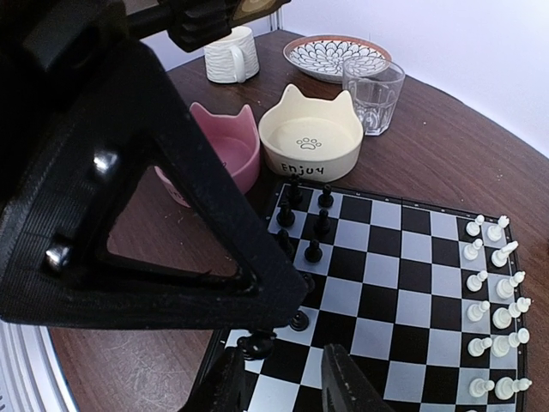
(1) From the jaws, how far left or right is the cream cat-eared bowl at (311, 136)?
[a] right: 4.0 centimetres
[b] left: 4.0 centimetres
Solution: a
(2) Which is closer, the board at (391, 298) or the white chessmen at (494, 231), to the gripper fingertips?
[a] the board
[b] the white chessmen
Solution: a
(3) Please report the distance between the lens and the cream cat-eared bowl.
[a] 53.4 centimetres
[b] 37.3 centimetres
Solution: b
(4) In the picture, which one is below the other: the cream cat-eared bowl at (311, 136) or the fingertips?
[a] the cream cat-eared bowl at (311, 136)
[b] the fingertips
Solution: b
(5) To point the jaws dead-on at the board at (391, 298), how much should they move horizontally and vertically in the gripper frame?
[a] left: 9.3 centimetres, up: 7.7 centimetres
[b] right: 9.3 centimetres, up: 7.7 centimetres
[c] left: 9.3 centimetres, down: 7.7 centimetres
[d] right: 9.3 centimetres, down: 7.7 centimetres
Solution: d
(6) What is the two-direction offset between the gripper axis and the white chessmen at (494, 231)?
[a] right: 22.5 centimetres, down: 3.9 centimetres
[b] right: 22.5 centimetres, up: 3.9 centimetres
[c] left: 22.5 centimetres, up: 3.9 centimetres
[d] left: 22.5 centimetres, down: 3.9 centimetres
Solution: a
